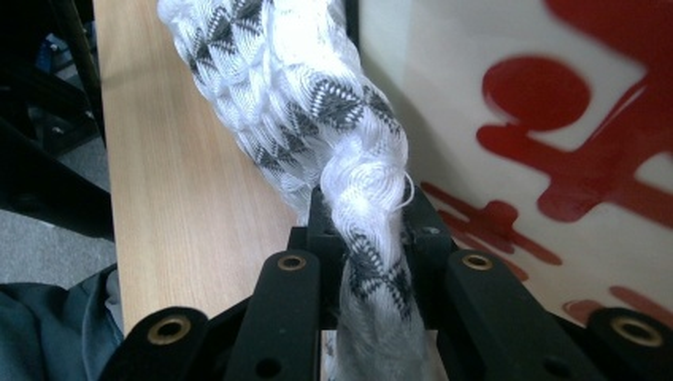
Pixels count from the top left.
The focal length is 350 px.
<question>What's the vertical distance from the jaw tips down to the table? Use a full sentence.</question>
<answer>The fingertips are 5.7 cm off the table.</answer>
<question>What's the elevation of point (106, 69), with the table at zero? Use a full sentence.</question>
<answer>Point (106, 69) is 0.0 cm above the table.</answer>
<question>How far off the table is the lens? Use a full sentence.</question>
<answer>The lens's height over the table is 16.5 cm.</answer>
